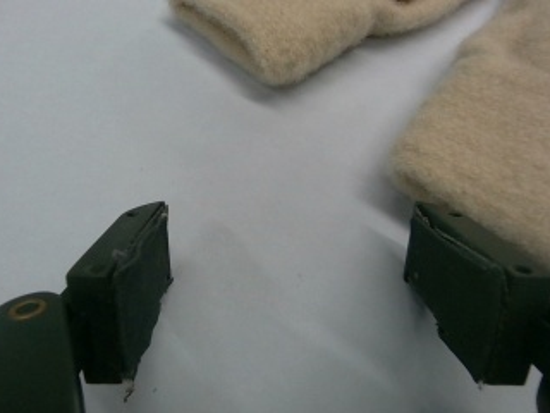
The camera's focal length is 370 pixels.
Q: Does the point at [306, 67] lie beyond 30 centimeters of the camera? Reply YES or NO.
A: NO
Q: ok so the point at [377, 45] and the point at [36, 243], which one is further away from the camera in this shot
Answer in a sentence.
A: Between the point at [377, 45] and the point at [36, 243], the greater distance from the camera belongs to the point at [377, 45].
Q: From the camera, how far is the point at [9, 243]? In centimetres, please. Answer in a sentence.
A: The range from the camera to the point at [9, 243] is 11.1 centimeters.
